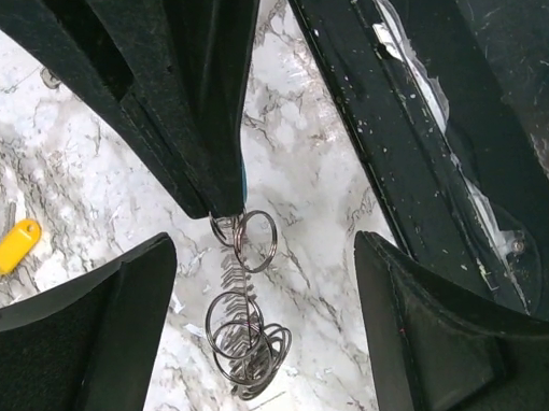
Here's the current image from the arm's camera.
With the gripper at the image centre, which of its sides is less likely to bump the small yellow key at [24, 237], left or right?
Answer: Right
The marble would vanish from the frame earliest under a pan in which direction, left or right?
Answer: Right
